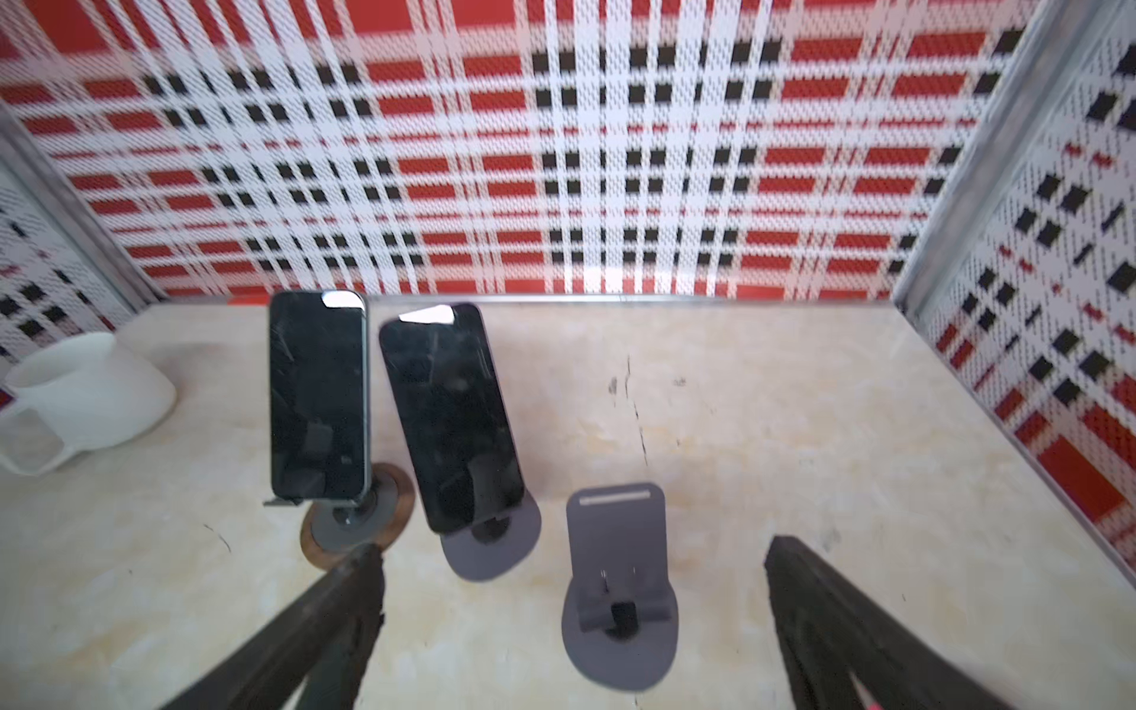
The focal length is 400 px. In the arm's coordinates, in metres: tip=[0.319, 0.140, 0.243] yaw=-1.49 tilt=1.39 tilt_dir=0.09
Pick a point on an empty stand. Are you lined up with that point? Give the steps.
Empty stand: at (614, 522)
Going straight down, the gripper lands: below the picture
Offset right in the picture: about 0.016 m
Offset up in the picture: about 0.084 m
Picture right, in the arm's axes = (cos(yaw), sin(yaw)) = (cos(-1.49), sin(-1.49)) = (0.081, -0.997)
Picture up, in the arm's axes = (-sin(yaw), cos(yaw)) = (0.997, 0.081)
Move = offset right * picture right + offset up * picture up = 0.016 * (0.081, -0.997) + 0.084 * (0.997, 0.081) = (0.085, -0.009) m
Goal = tip + move = (0.319, 0.140) + (0.085, -0.009) = (0.404, 0.131) m
Distance to move = sqrt(0.085^2 + (-0.009)^2) = 0.085 m
Lined up (within 0.02 m)? 0.085 >= 0.02, so no
